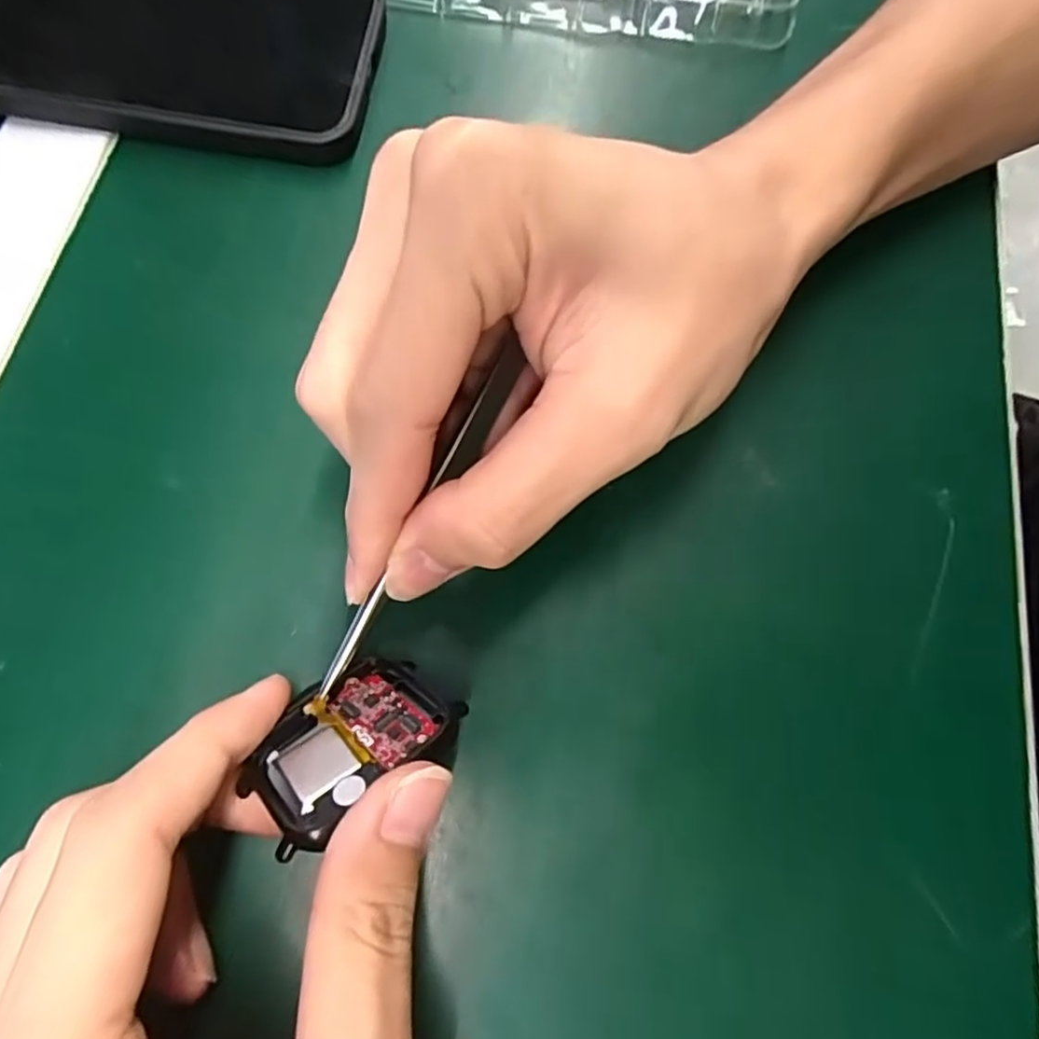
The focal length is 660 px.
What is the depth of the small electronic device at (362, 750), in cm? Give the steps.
Edges: (277, 827), (465, 703)
Real size ≈ 5.1 cm
Apparent size = √((465 − 277)² + (827 − 703)²) = 225 px
Distance = focal length × real size / apparent size = 660 × 5.1 / 225 = 15.0 cm
